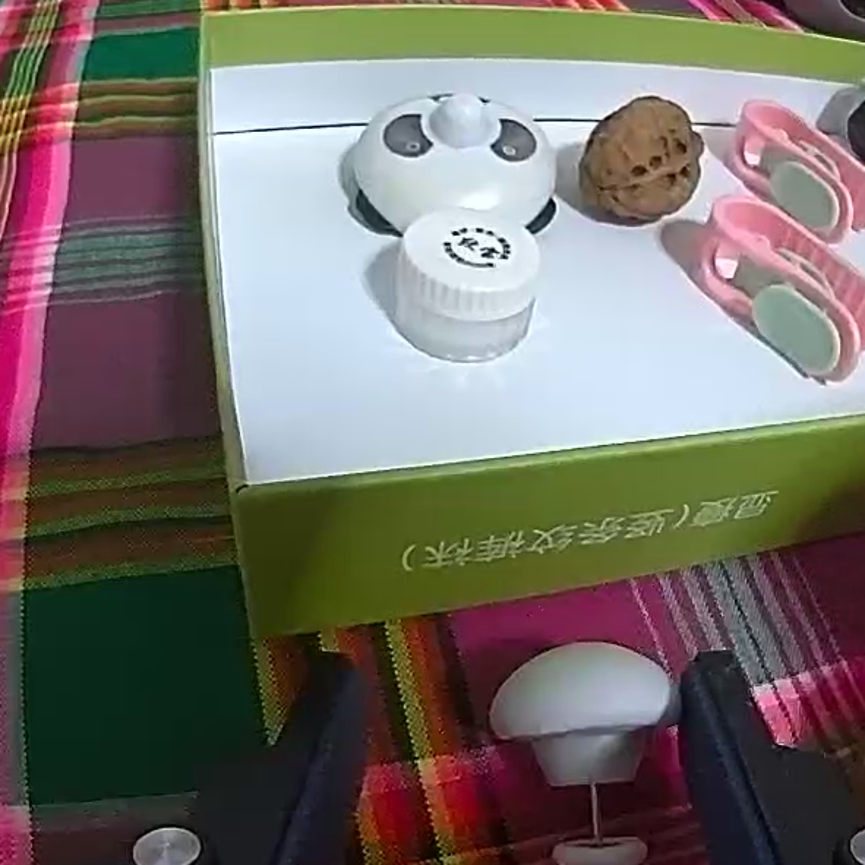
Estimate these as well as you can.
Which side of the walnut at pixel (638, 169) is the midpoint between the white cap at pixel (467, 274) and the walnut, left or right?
left

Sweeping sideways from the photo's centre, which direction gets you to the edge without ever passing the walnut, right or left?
left

